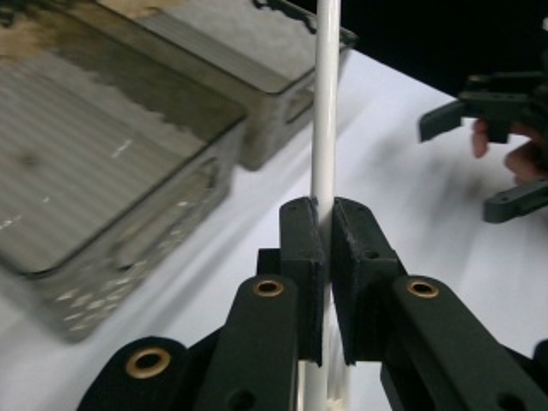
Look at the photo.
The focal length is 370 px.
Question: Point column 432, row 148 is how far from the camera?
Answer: 38.7cm

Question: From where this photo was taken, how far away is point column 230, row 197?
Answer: 29.1cm

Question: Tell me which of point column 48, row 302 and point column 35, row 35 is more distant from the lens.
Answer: point column 35, row 35

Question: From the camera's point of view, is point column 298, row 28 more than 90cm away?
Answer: nope

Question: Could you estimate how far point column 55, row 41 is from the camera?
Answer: 30.7cm

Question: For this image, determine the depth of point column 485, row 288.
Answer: 28.4cm

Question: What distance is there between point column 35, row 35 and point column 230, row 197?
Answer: 22.9cm

